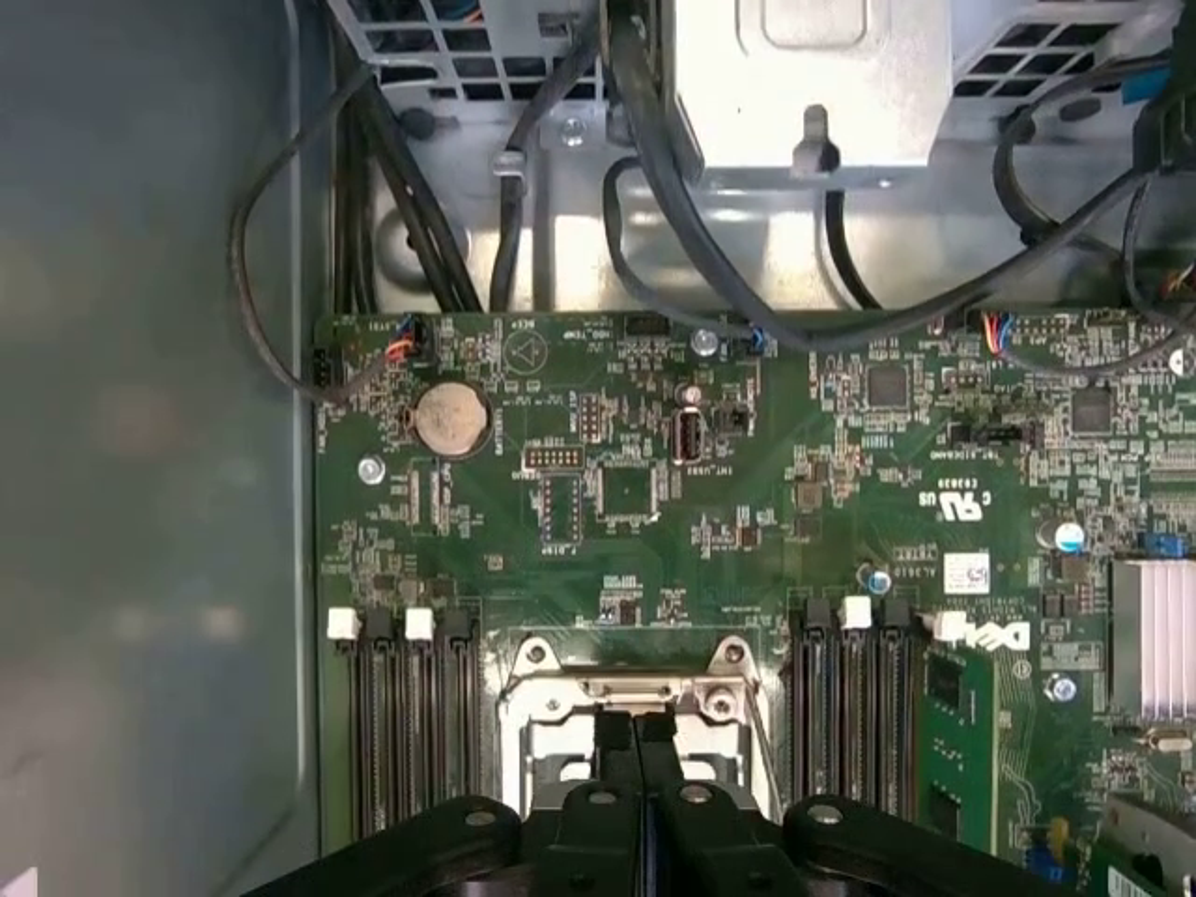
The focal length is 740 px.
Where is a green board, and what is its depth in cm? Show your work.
Location: (907, 458)
Edges: (321, 562), (1108, 602)
Span in pixels = sqrt((1108 - 321)**2 + (602 - 562)**2) = 788 px
Physical span ~ 22.4 cm
Distance from the camera = focal length * physical span / span in pixels = 740 * 22.4 / 788 = 21.0 cm
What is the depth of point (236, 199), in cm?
17.1
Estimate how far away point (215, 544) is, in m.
0.162
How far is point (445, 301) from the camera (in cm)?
21.8
